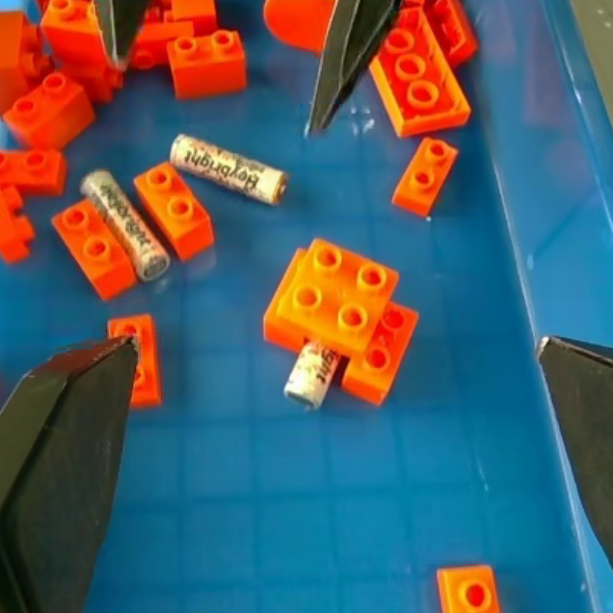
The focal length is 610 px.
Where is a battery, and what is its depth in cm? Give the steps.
Location: (236, 172)
Opposite edges: (171, 146), (282, 191)
Size in the image = √((282 - 171)² + (191 - 146)²) = 120 px
Actual size ≈ 4.7 cm
Depth = focal length · actual size / size in the image = 610 · 4.7 / 120 = 23.9 cm
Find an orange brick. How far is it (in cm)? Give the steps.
Location: (100, 256)
Opposite edges: (68, 209), (123, 290)
Size in the image = √((123 - 68)² + (290 - 209)²) = 98 px
Actual size ≈ 3.4 cm
Depth = focal length · actual size / size in the image = 610 · 3.4 / 98 = 21.2 cm
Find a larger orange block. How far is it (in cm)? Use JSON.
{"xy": [468, 592], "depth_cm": 17.9}
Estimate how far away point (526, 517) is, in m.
0.20
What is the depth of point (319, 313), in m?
0.19
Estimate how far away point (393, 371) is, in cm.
19.4
